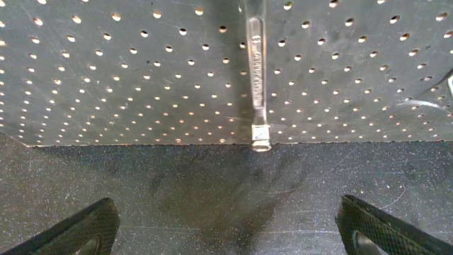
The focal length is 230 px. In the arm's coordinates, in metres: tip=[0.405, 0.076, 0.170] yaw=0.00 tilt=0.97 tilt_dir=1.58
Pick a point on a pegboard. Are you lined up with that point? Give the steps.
Pegboard: at (106, 71)
Spot straight below the gripper: (231, 238)
Error right in the image ≈ -0.099 m
Error up in the image ≈ 0.108 m
Image right, in the arm's axes = (cos(yaw), sin(yaw)) = (cos(0.00), sin(0.00)) = (1.000, 0.000)
Image up, in the arm's axes = (-sin(yaw), cos(yaw)) = (0.000, 1.000)
Move = error right × image right + error up × image up = -0.099 × (1.000, 0.000) + 0.108 × (0.000, 1.000) = (-0.099, 0.108) m
New position = tip + move = (0.405, 0.076) + (-0.099, 0.108) = (0.306, 0.184) m
Length of the move = √((-0.099)² + 0.108²) = 0.147 m
Lined up (within 0.02 m)? 0.147 ≥ 0.02, so no
